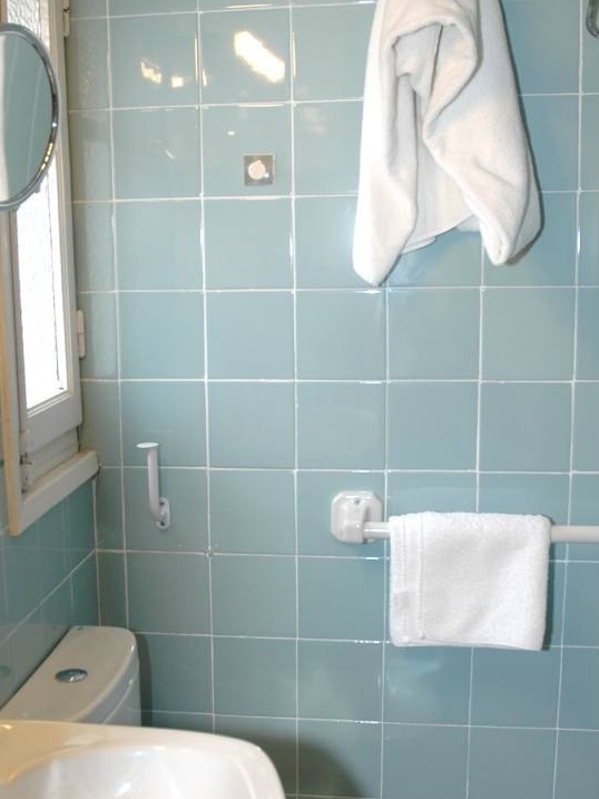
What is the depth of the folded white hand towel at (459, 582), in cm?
193.4
